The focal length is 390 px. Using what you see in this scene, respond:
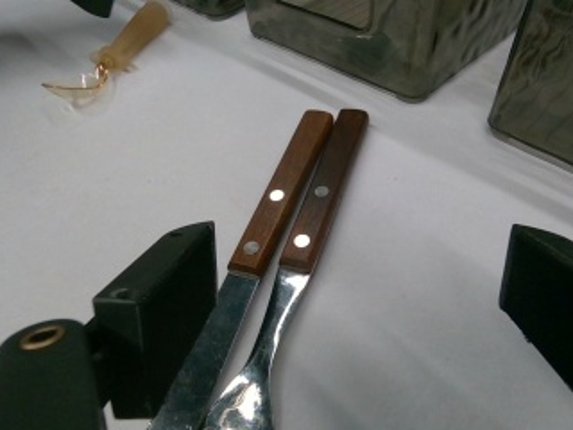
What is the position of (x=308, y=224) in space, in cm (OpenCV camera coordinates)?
(0.9, 0.4, 15.4)

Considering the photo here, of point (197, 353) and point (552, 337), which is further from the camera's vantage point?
point (197, 353)

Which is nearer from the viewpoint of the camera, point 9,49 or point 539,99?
point 539,99

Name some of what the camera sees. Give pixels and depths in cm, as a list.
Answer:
- wooden-handled steel knife [249,269]: 14.7 cm

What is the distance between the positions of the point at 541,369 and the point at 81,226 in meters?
0.191

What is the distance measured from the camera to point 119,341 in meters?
0.067

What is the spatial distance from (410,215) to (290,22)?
0.156 m

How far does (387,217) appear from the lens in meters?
0.163

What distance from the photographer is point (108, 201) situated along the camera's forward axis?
19.2 centimetres

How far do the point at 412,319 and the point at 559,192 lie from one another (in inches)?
3.63

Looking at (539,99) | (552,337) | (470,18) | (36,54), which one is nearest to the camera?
(552,337)

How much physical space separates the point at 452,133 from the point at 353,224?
7.8 centimetres

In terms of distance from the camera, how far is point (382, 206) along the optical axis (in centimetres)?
16.7

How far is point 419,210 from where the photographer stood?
0.163 metres

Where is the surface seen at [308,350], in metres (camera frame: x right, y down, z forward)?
(0.008, 0.046, 0.132)

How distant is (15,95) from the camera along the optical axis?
268 millimetres

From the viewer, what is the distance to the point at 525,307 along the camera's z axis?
85 mm

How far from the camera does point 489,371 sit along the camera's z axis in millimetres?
118
